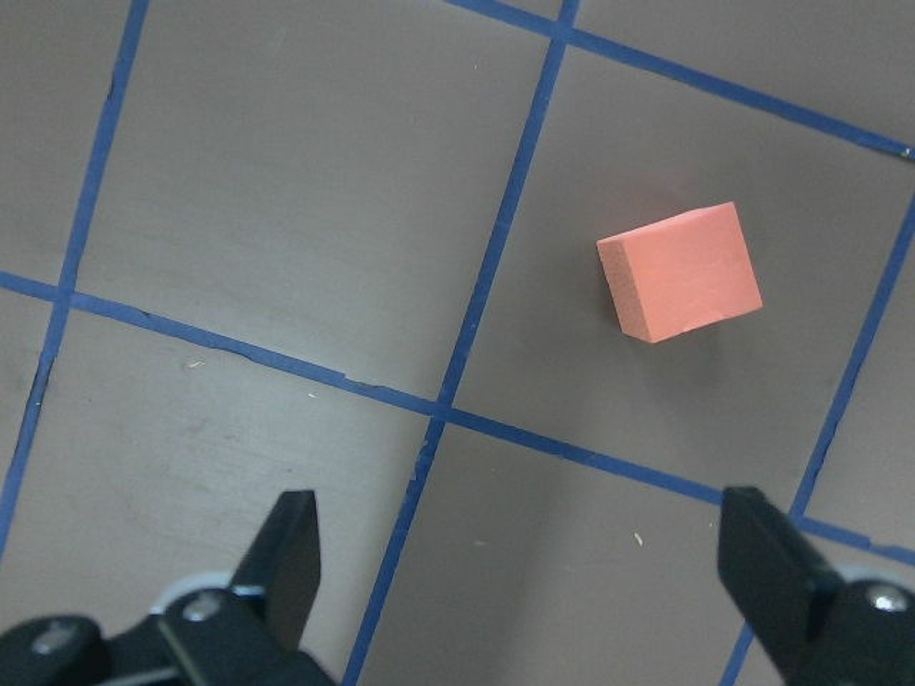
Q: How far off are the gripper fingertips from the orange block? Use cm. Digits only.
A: 23.2
